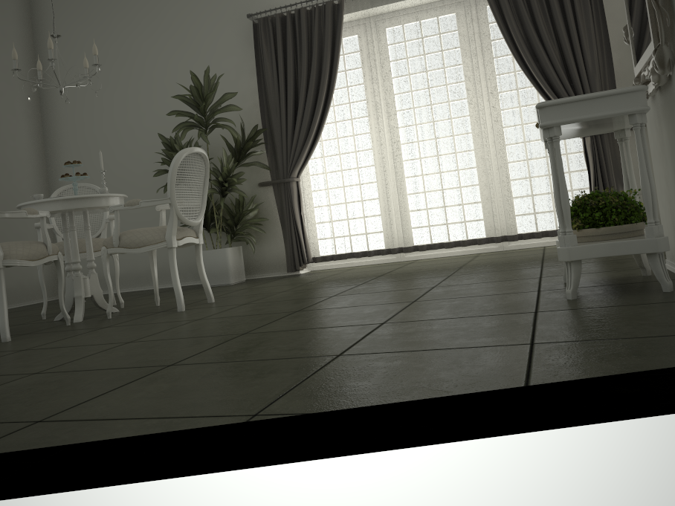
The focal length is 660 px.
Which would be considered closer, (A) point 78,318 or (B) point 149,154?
(A) point 78,318

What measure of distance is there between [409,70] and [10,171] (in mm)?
4423

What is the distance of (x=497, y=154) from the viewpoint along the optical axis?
5.93m

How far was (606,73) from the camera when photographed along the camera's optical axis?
18.1ft

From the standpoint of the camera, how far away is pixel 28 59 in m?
7.41

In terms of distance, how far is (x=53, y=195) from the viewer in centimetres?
542

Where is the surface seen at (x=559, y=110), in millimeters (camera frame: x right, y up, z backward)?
(888, 570, -2606)

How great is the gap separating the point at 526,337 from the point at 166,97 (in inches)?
232

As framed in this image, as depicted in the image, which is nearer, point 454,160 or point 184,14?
point 454,160

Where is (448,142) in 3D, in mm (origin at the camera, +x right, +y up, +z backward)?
(1039, 1035, -6096)

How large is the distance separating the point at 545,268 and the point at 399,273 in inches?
52.8

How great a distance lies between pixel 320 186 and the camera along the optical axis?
21.2ft

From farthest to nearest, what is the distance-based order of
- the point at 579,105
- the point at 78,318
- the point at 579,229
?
the point at 78,318
the point at 579,229
the point at 579,105

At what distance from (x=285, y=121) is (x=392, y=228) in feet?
4.83

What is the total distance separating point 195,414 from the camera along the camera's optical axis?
5.21ft

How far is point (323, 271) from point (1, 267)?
11.0 feet

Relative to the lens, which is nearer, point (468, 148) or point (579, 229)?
point (579, 229)

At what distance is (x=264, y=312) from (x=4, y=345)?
54.8 inches

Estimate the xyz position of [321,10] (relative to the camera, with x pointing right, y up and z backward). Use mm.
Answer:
(-154, 2358, -6211)

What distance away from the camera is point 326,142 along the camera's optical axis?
6453 millimetres

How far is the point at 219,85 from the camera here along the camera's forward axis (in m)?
6.81

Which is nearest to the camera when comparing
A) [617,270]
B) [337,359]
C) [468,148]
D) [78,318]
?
[337,359]

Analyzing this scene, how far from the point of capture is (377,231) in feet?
21.0
